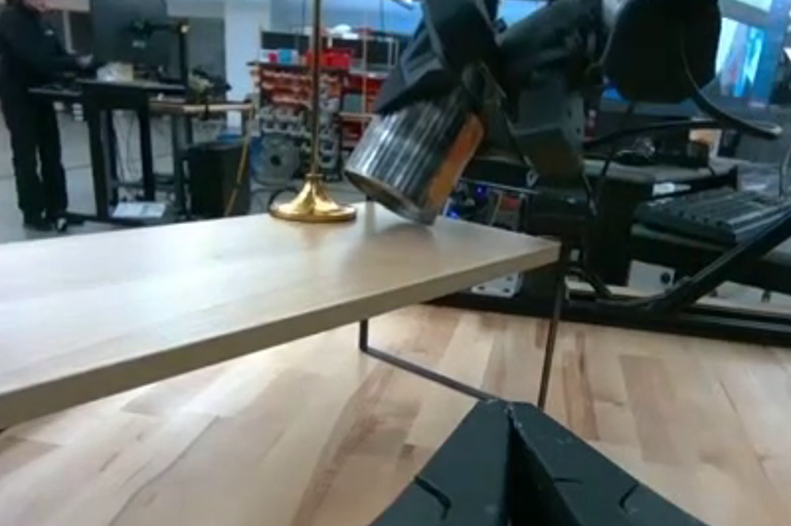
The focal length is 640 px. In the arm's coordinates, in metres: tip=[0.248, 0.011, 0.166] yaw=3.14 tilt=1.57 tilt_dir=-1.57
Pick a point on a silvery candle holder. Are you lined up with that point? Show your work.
Silvery candle holder: at (418, 145)
Spot straight below the gripper: below the picture
Offset right in the picture ≈ -0.033 m
Offset up in the picture ≈ 0.347 m
Picture right, in the arm's axes = (cos(yaw), sin(yaw)) = (cos(3.14), sin(3.14)) = (-1.000, 0.002)
Picture up, in the arm's axes = (-sin(yaw), cos(yaw)) = (-0.002, -1.000)
Move = offset right * picture right + offset up * picture up = -0.033 * (-1.000, 0.002) + 0.347 * (-0.002, -1.000) = (0.032, -0.347) m
New position = tip + move = (0.248, 0.011) + (0.032, -0.347) = (0.280, -0.336) m
Distance to move = sqrt(0.032^2 + (-0.347)^2) = 0.348 m
Lined up (within 0.02 m)? 0.348 >= 0.02, so no
